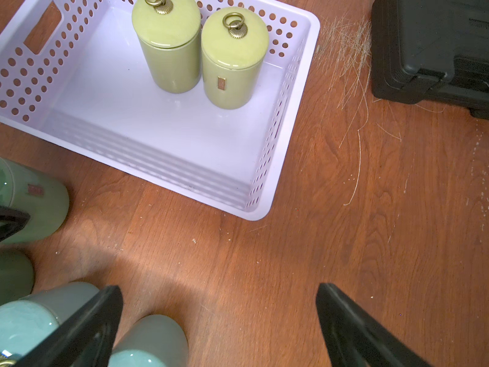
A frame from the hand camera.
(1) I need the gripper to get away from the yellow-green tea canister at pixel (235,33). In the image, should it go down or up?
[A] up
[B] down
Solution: [B]
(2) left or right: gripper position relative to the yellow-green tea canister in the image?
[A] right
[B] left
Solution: [B]
